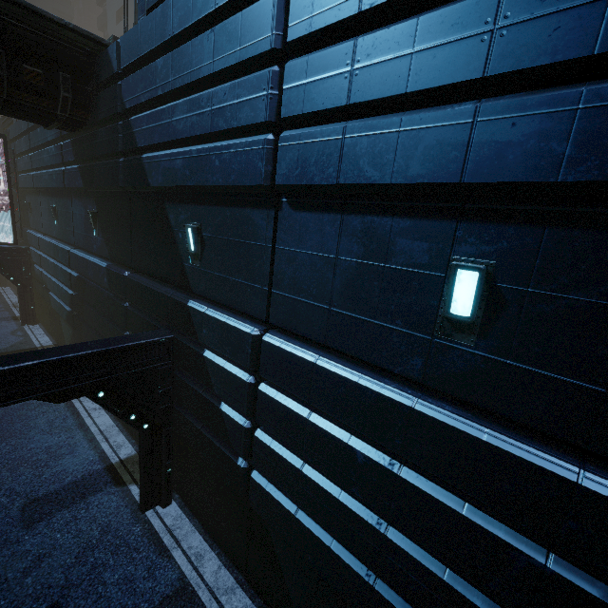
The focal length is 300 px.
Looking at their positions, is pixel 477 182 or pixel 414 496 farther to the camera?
pixel 414 496

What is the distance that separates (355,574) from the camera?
443 cm

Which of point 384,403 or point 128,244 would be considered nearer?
point 384,403

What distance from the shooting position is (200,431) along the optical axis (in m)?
6.98

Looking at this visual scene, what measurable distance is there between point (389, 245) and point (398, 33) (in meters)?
2.23

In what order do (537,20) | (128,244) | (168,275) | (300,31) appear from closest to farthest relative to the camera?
(537,20)
(300,31)
(168,275)
(128,244)

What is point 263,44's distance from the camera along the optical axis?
4.50m

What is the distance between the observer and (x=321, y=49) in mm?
3945

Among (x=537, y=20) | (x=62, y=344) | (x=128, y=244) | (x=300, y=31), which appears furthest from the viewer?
(x=62, y=344)

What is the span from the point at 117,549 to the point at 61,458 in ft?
13.5

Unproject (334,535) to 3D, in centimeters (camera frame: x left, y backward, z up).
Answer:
(-47, -461, -351)

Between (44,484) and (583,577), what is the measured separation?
11.8 metres

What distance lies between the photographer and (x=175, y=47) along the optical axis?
6262 millimetres

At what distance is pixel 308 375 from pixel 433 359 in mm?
1849

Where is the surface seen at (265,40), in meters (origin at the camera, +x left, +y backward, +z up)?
(0.57, -4.47, 3.88)

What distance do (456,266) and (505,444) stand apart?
1.85 m

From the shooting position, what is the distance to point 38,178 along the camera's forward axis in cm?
1491

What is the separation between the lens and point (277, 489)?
553cm

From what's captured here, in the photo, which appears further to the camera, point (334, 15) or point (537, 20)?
point (334, 15)

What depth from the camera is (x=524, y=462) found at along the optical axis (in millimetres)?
2912

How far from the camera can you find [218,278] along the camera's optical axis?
625 cm

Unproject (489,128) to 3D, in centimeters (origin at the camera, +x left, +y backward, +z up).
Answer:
(-172, -281, 162)

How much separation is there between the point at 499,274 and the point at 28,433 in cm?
1432
